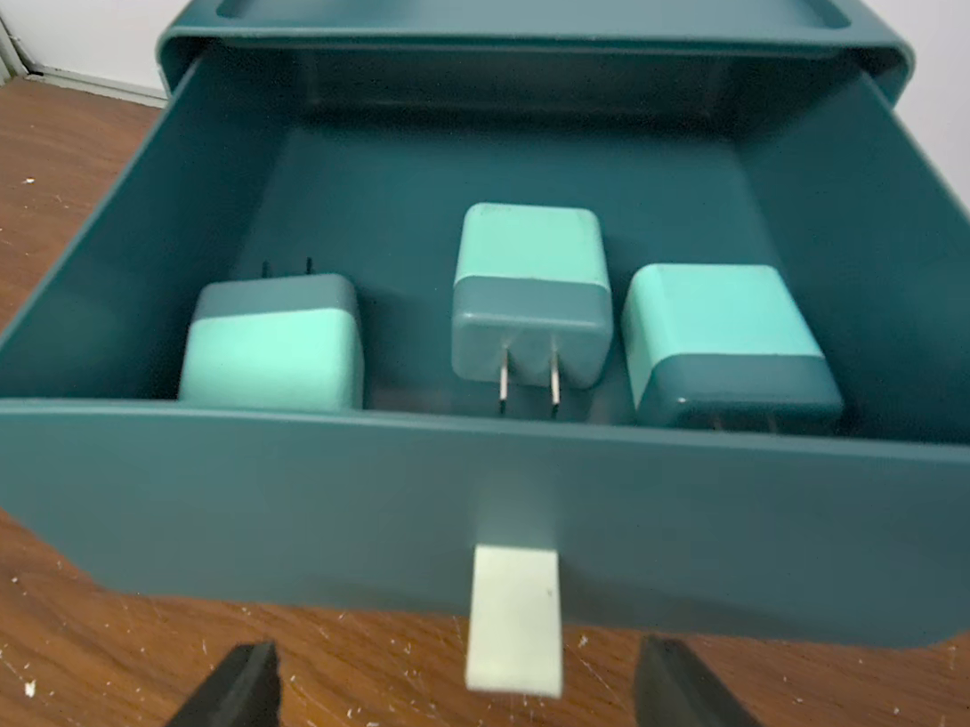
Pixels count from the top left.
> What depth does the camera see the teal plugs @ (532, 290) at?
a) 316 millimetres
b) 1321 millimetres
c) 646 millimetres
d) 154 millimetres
d)
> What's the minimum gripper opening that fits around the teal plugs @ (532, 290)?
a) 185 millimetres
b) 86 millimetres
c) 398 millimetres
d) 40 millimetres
d)
